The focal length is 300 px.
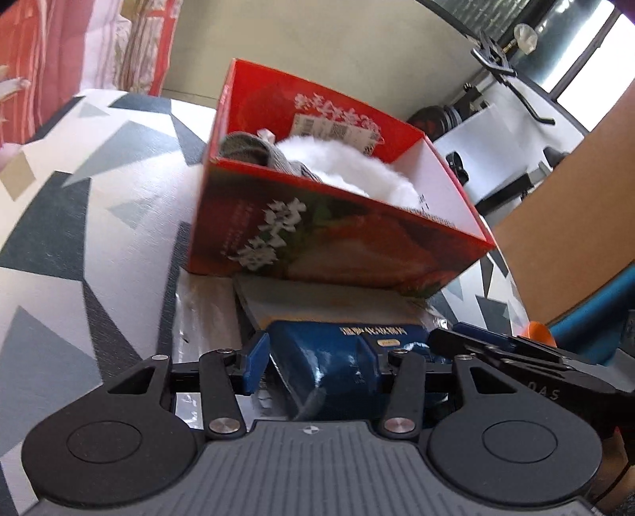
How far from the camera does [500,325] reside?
0.441 metres

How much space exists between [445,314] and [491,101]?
4.354 ft

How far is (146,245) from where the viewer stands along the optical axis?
0.822ft

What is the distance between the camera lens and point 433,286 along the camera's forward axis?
348mm

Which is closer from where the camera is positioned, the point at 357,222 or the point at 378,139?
the point at 357,222

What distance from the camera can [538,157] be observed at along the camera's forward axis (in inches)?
40.60

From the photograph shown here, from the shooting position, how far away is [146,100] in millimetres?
375

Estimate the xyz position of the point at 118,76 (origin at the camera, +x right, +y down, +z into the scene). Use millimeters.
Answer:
(-398, -395, 416)

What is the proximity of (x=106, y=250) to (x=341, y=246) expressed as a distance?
218mm

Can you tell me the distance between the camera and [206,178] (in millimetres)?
173

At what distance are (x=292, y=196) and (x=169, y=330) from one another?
0.146m

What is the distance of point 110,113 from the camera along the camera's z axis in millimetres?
323

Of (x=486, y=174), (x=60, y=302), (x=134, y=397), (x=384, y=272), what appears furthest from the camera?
(x=486, y=174)

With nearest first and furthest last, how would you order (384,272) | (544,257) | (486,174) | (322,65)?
(384,272), (544,257), (486,174), (322,65)

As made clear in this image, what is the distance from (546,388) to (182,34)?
1.741 metres

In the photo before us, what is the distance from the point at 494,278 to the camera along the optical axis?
0.522 m

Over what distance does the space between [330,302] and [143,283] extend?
0.565ft

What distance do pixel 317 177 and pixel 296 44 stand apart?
4.631ft

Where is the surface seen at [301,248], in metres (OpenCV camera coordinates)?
(-0.009, -0.016, 0.246)

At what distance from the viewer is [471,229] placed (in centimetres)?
32.0

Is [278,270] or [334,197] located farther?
[278,270]

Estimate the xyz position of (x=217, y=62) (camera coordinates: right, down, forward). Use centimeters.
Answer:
(-49.6, -107.9, 122.7)

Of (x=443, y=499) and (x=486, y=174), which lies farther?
(x=486, y=174)
